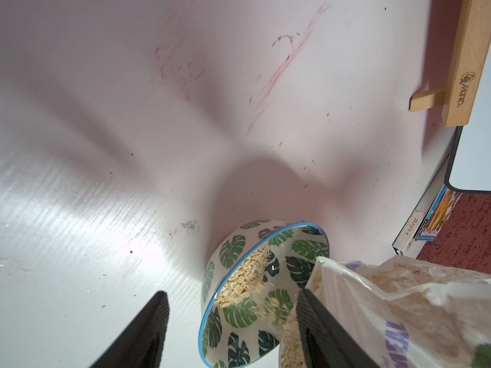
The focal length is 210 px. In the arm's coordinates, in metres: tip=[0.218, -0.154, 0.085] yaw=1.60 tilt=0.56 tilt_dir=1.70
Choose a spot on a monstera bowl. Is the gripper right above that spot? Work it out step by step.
Monstera bowl: at (236, 336)
Spot straight below the gripper: (179, 219)
Gap right in the picture ≈ 0.025 m
Gap up in the picture ≈ -0.097 m
Picture right, in the arm's axes = (cos(yaw), sin(yaw)) = (cos(1.60), sin(1.60)) = (-0.029, 1.000)
Picture up, in the arm's axes = (-sin(yaw), cos(yaw)) = (-1.000, -0.029)
Move = gap right × picture right + gap up × picture up = 0.025 × (-0.029, 1.000) + (-0.097) × (-1.000, -0.029) = (0.096, 0.028) m
Goal = tip + move = (0.218, -0.154) + (0.096, 0.028) = (0.314, -0.126) m
Length of the move = √(0.096² + 0.028²) = 0.100 m
Lined up (within 0.02 m)? 0.100 ≥ 0.02, so no
